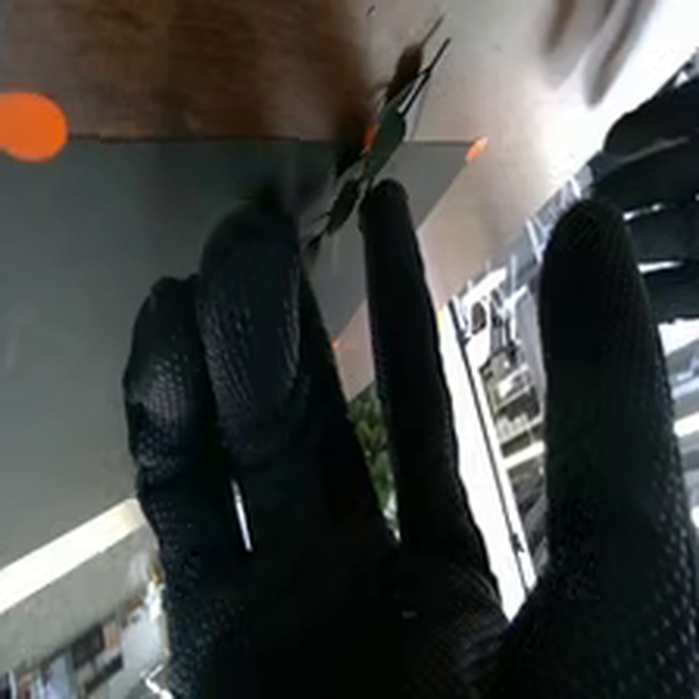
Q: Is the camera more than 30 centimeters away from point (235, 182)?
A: No
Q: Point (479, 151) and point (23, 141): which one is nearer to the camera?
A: Point (23, 141)
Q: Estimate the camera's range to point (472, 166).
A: Approx. 21 centimeters
